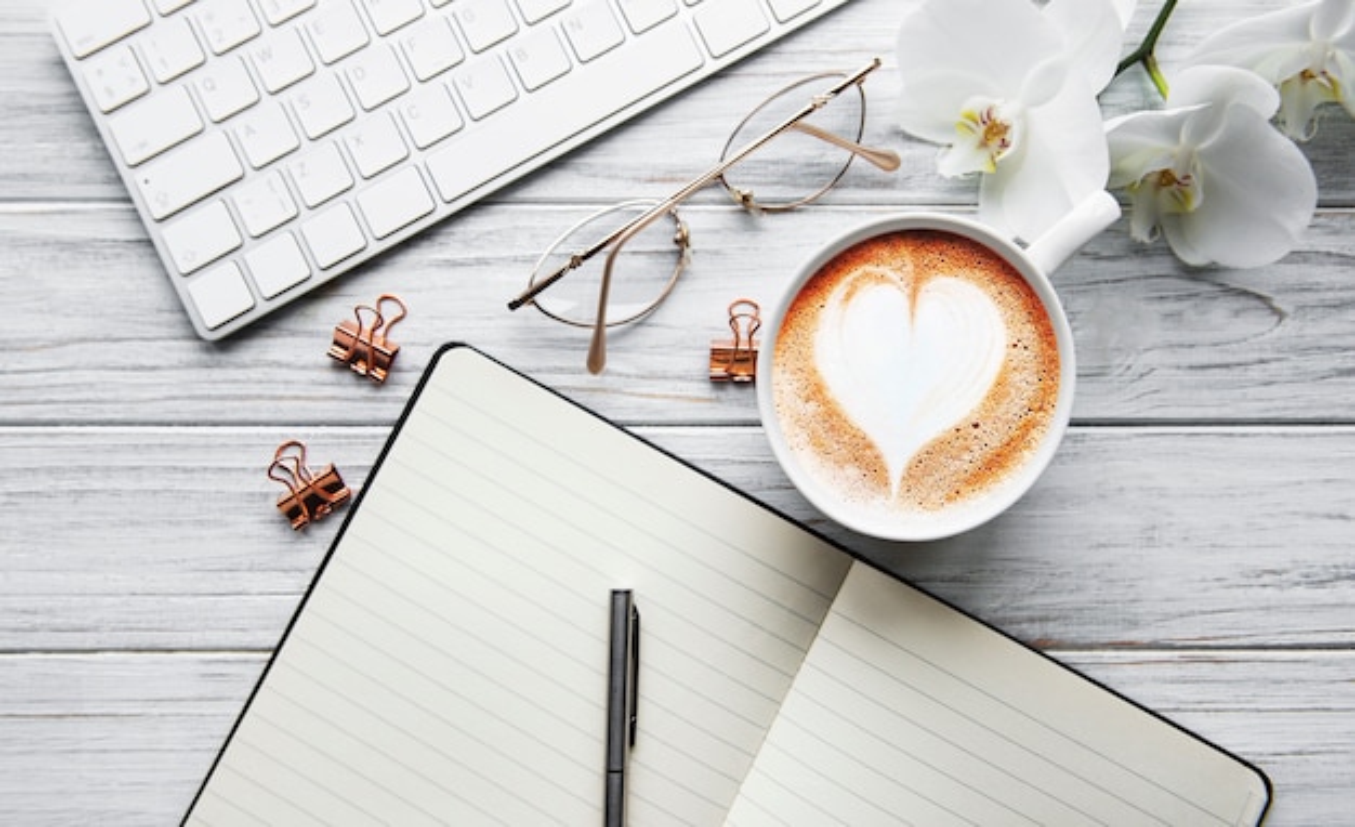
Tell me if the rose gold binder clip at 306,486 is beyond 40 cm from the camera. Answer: yes
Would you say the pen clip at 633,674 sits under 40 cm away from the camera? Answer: no
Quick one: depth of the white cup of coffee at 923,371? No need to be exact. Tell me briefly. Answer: The range from the camera to the white cup of coffee at 923,371 is 52 cm.
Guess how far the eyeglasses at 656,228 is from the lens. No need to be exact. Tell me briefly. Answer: The distance between the lens and the eyeglasses at 656,228 is 57 cm.
